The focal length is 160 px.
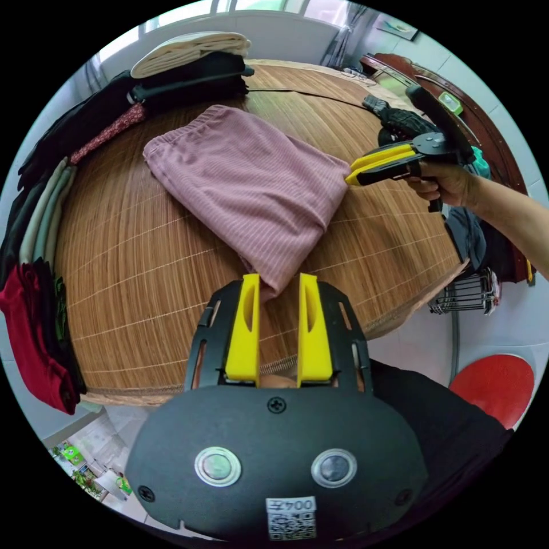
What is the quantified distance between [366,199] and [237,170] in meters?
0.305

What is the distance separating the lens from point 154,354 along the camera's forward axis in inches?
8.61

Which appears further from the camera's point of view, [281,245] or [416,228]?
[416,228]

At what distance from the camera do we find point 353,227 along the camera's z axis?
1.013 feet

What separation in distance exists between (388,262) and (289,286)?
23.7 cm

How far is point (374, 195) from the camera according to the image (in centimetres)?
34.0

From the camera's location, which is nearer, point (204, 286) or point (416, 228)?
point (204, 286)

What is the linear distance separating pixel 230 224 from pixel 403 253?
0.393m

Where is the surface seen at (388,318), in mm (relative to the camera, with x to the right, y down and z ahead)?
(235, 80, 287)

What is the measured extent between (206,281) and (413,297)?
1.482ft

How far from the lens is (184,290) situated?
9.66 inches

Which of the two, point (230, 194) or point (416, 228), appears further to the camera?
point (416, 228)

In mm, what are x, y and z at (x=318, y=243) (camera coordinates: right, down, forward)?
(79, -69, 291)

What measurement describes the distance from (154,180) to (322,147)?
0.440 meters

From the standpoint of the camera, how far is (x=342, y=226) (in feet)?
1.002

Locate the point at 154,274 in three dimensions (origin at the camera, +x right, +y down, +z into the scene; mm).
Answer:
(-219, -11, 243)

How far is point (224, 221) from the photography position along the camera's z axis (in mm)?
231

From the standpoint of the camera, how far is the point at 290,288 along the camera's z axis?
0.269m

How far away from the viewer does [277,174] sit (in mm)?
273

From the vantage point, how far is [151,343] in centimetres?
22.2

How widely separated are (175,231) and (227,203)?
11.8 centimetres
